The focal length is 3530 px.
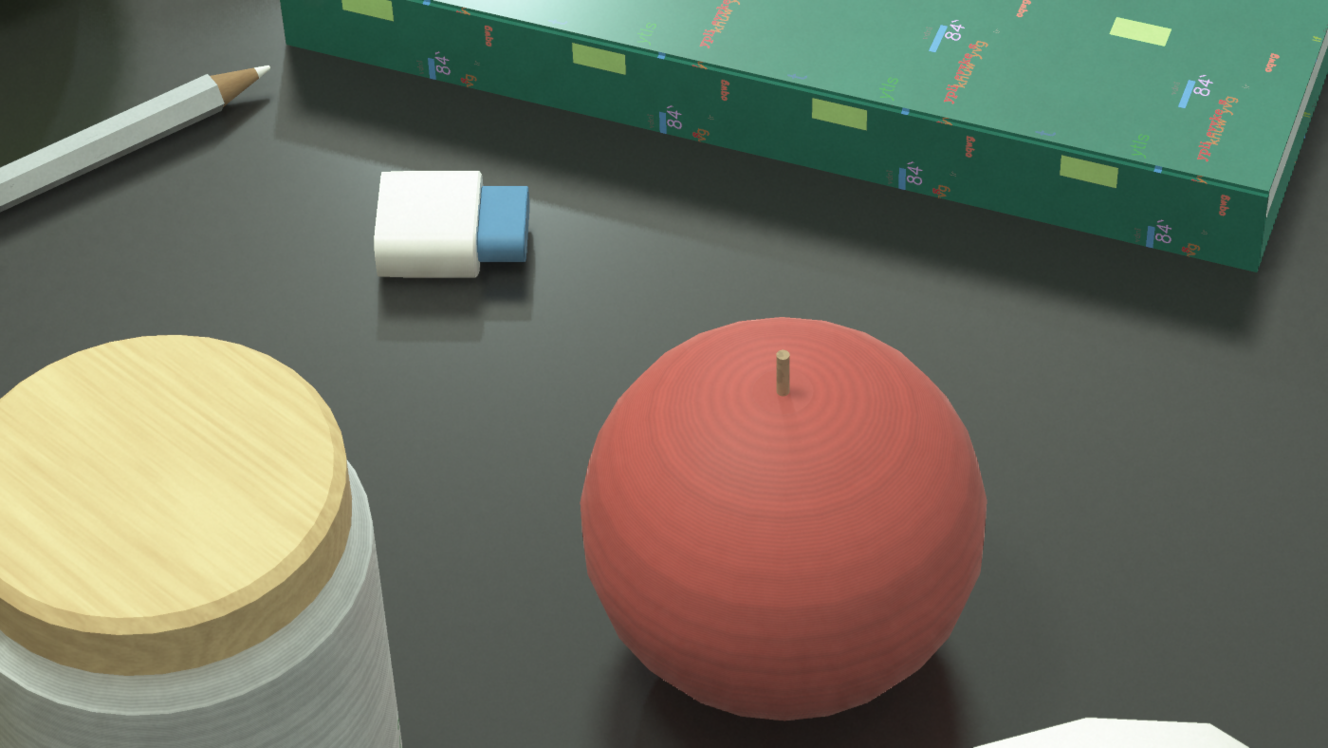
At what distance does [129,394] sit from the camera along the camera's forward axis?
61.9cm

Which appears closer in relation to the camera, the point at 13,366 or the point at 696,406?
the point at 696,406

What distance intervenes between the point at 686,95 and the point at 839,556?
18.6 cm

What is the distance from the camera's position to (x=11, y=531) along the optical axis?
598mm

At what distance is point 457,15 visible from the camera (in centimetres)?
82.3

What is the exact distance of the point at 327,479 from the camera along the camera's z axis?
1.982ft

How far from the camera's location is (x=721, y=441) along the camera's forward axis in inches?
26.19

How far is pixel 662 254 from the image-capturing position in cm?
80.0

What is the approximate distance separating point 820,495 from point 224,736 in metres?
0.12

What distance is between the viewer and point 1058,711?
2.328 feet

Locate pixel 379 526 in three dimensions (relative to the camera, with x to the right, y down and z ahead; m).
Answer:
(-0.060, 0.032, 0.747)

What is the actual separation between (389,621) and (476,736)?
0.116 feet

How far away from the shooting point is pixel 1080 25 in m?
0.81

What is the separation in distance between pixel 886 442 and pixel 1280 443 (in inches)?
4.98

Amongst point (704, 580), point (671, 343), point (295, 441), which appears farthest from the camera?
point (671, 343)

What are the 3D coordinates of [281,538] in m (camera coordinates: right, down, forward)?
(-0.065, 0.028, 0.595)

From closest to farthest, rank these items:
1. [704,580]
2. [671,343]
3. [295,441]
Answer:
[295,441]
[704,580]
[671,343]

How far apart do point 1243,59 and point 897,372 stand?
0.541 ft

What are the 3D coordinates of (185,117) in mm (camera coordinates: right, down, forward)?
(-112, -60, 827)

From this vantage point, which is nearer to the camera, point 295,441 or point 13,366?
point 295,441

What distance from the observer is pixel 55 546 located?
595mm

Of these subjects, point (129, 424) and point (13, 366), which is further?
point (13, 366)

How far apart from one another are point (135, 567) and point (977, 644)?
0.20 m
